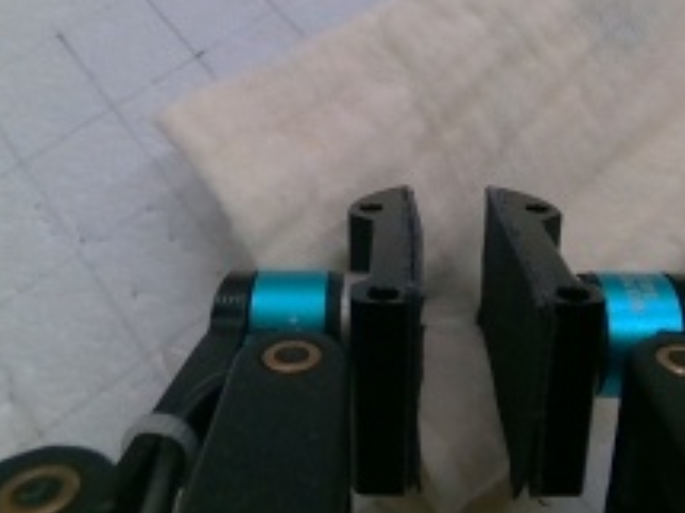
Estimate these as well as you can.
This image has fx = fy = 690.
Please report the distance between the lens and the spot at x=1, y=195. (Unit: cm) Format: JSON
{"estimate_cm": 13.1}
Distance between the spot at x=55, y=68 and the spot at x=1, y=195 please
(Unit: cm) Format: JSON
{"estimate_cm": 3.0}
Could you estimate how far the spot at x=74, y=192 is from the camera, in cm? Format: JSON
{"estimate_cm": 13.0}
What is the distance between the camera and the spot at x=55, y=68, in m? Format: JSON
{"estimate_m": 0.142}
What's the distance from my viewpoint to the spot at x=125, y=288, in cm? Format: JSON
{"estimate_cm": 12.2}
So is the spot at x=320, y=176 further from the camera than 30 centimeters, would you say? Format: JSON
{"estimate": false}
